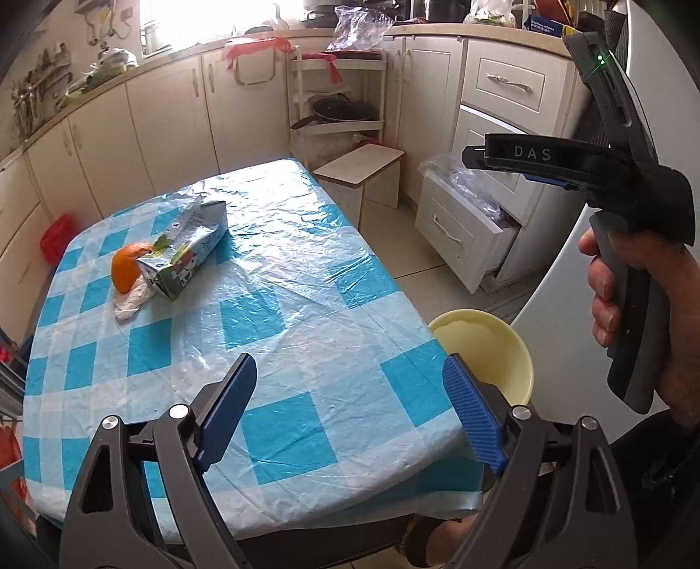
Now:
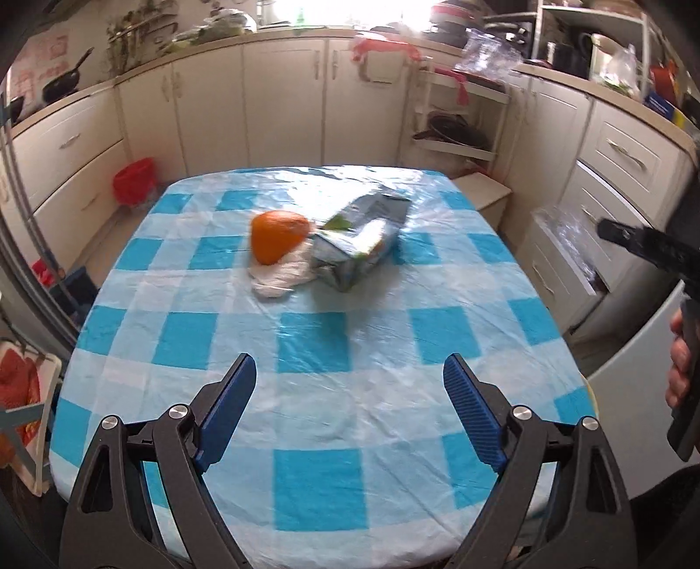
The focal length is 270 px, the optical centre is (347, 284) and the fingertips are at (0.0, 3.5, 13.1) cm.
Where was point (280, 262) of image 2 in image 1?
[132, 288]
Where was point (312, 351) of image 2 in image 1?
[146, 354]
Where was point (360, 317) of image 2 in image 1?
[182, 318]
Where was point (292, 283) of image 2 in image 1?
[137, 303]
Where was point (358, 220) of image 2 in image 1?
[177, 235]
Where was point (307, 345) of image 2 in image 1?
[144, 350]
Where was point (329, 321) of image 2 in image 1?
[160, 327]
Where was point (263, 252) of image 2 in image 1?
[120, 284]
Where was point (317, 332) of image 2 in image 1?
[150, 339]
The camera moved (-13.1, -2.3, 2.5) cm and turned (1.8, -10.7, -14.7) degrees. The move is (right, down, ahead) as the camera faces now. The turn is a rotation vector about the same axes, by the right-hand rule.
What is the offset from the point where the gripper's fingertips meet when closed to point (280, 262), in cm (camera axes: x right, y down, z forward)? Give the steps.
Same point in image 1: (132, 288)
Lens distortion: too large to triangulate
Depth: about 25.6 cm
Right of the camera: about -6.6 cm
Down from the camera: about -2.1 cm
Offset = (right, down, depth) - fingertips = (-6.6, -2.1, 25.6) - (0.0, 3.5, 13.1) = (-6.6, -5.6, 12.5) cm
If I closed now, would that point be between the fingertips? no
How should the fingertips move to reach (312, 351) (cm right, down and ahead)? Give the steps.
Same point in image 1: (146, 354)
Lens distortion: too large to triangulate
Depth: about 19.8 cm
Right of the camera: about -2.7 cm
Down from the camera: about 5.0 cm
Offset = (right, down, depth) - fingertips = (-2.7, 5.0, 19.8) - (0.0, 3.5, 13.1) = (-2.7, 1.5, 6.7) cm
If I closed now, would that point be between the fingertips? no
